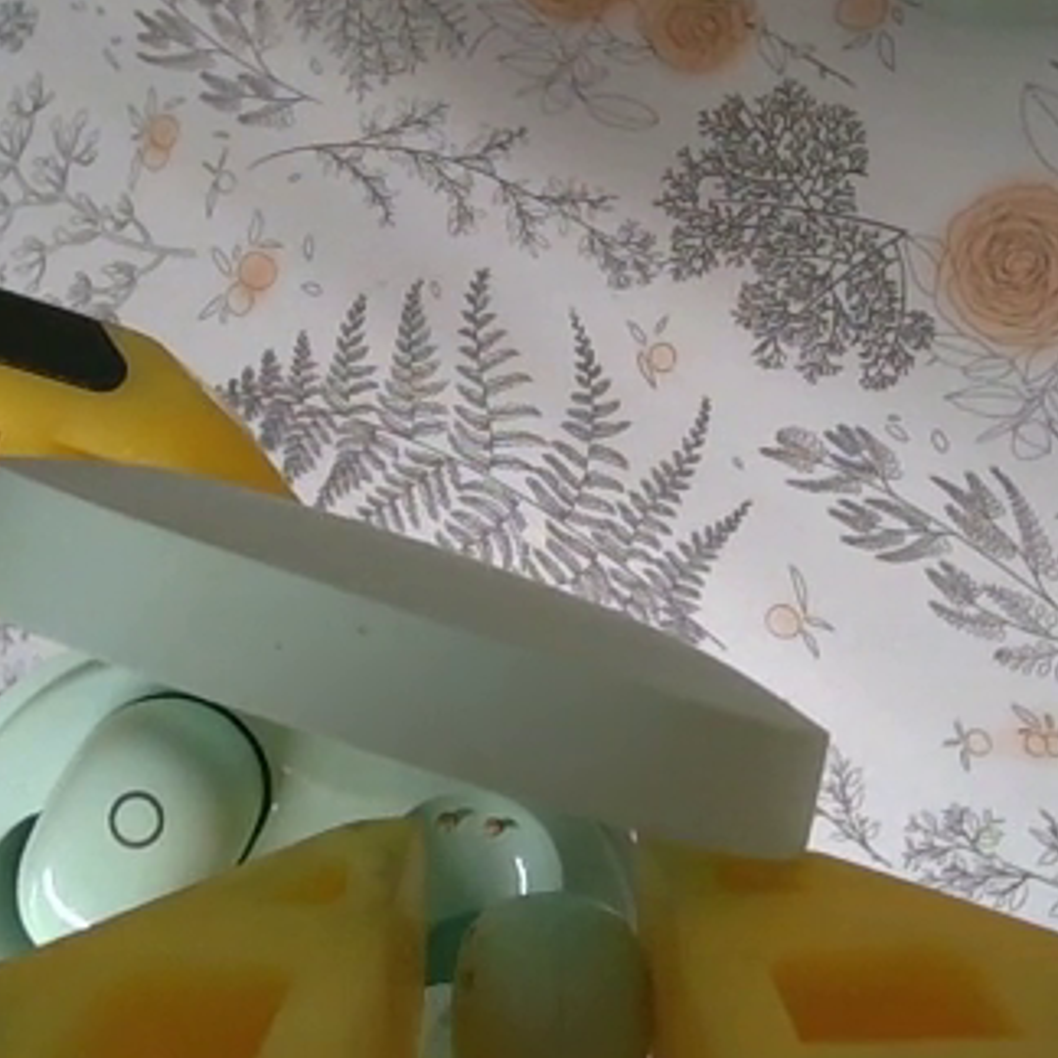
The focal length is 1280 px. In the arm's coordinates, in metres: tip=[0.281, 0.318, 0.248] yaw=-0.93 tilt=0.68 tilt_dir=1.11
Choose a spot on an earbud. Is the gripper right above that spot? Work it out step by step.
Earbud: pixel (158, 804)
Going straight down, the gripper lands at: (528, 873)
Offset right in the image ≈ -0.025 m
Offset up in the image ≈ 0.005 m
Image right, in the arm's axes = (cos(yaw), sin(yaw)) = (cos(-0.93), sin(-0.93)) = (0.598, -0.802)
Image up, in the arm's axes = (-sin(yaw), cos(yaw)) = (0.802, 0.598)
Move = offset right · image right + offset up · image up = -0.025 · (0.598, -0.802) + 0.005 · (0.802, 0.598) = (-0.011, 0.023) m
Target = tip + move = (0.281, 0.318) + (-0.011, 0.023) = (0.270, 0.341) m
Length of the move = √((-0.011)² + 0.023²) = 0.025 m
Lined up (within 0.02 m)? 0.025 ≥ 0.02, so no
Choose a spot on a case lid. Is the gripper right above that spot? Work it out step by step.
Case lid: pixel (311, 618)
Going straight down, the gripper lands at: (528, 873)
Offset right in the image ≈ -0.001 m
Offset up in the image ≈ 0.018 m
Image right, in the arm's axes = (cos(yaw), sin(yaw)) = (cos(-0.93), sin(-0.93)) = (0.598, -0.802)
Image up, in the arm's axes = (-sin(yaw), cos(yaw)) = (0.802, 0.598)
Move = offset right · image right + offset up · image up = -0.001 · (0.598, -0.802) + 0.018 · (0.802, 0.598) = (0.014, 0.012) m
Target = tip + move = (0.281, 0.318) + (0.014, 0.012) = (0.295, 0.330) m
Length of the move = √(0.014² + 0.012²) = 0.018 m
Lined up (within 0.02 m)? 0.018 < 0.02, so yes
